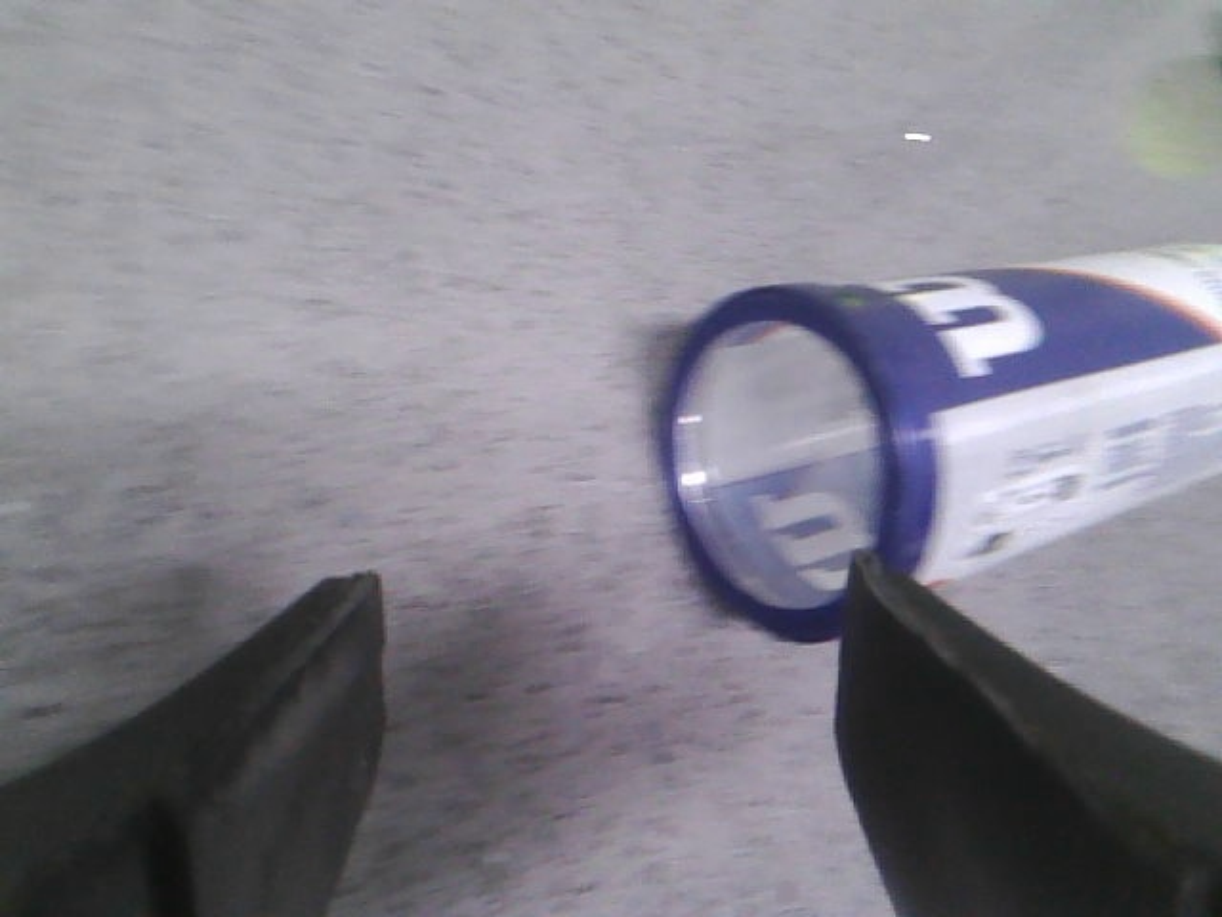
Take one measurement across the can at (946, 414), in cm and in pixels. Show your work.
Real size ≈ 6.9 cm
Opposite edges: (933, 275), (963, 575)
Size in pixels = √((963 - 933)² + (575 - 275)²) = 301 px
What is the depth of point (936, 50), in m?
0.375
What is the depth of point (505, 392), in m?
0.228
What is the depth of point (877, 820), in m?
0.101
